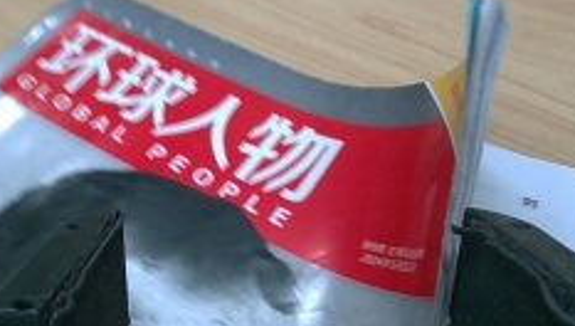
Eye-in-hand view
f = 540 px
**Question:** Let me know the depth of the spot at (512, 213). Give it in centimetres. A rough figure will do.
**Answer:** 16 centimetres.

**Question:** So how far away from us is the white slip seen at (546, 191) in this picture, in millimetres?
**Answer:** 166 millimetres.

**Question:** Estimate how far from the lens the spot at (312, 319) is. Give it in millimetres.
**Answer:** 143 millimetres.

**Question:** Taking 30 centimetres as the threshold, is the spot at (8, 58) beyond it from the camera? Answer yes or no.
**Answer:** No.

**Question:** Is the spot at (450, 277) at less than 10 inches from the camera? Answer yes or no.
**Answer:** Yes.

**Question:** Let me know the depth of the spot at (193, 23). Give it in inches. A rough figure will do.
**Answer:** 9 inches.

